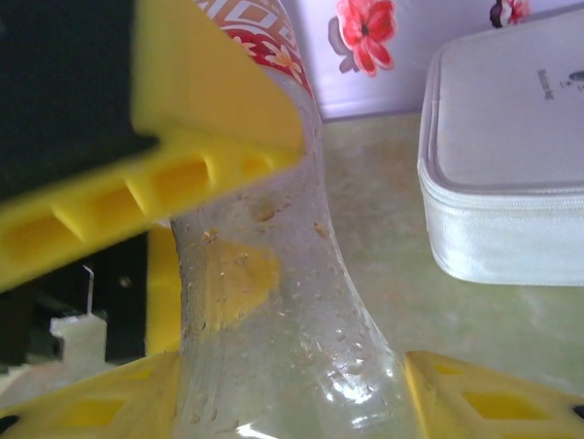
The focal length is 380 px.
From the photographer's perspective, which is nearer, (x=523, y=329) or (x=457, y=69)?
(x=523, y=329)

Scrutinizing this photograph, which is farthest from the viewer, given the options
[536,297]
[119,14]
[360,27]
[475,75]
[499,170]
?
[360,27]

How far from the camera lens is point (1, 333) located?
0.126 m

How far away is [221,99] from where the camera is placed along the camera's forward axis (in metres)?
0.063

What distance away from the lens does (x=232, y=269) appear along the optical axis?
0.276ft

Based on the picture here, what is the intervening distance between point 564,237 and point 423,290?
0.107m

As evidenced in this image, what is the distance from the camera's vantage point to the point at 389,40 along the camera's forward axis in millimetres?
469

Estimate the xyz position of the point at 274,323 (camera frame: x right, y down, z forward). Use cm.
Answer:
(-0.4, 2.2, 8.0)

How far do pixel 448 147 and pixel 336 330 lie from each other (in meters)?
0.243

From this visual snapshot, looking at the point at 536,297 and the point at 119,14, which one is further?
the point at 536,297

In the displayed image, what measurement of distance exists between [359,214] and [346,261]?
62 mm

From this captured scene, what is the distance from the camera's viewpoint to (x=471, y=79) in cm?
33.9

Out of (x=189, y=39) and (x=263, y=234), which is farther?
(x=263, y=234)

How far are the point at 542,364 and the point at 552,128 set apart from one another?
15.8 cm

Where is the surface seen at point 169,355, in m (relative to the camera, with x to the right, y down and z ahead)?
(-0.029, 0.032, 0.087)

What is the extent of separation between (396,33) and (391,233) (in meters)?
0.259

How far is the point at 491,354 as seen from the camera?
0.848 feet

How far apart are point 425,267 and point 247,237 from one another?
273 millimetres

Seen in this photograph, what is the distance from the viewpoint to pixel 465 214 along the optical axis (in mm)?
253

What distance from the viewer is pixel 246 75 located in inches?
2.76

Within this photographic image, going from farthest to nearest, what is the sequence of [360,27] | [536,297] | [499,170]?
[360,27] → [536,297] → [499,170]

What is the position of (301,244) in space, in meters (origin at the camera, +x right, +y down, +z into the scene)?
(0.002, 0.006, 0.089)

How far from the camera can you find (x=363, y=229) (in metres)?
0.384
